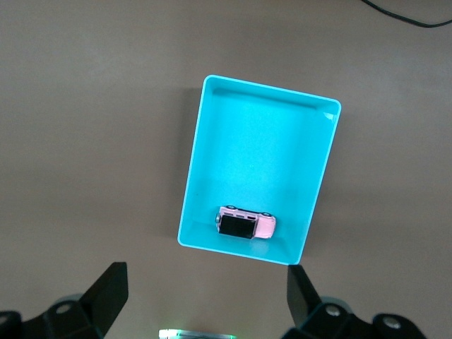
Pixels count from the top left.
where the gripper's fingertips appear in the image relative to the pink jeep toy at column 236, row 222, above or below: Below.
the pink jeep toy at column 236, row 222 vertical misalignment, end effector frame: Down 9.3 cm.
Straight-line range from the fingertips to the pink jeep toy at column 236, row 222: 40.5 cm.
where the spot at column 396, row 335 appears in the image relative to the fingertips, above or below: Below.
